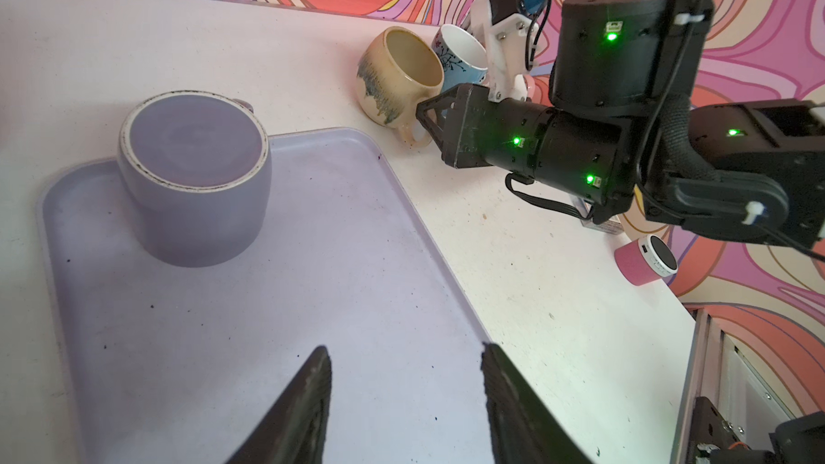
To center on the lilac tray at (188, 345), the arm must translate left.
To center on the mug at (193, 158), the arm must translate left.
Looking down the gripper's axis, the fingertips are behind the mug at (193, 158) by 11 centimetres.
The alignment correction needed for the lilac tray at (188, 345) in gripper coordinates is 14 centimetres to the left and 9 centimetres down.
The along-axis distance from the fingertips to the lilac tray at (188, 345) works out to 8 centimetres.
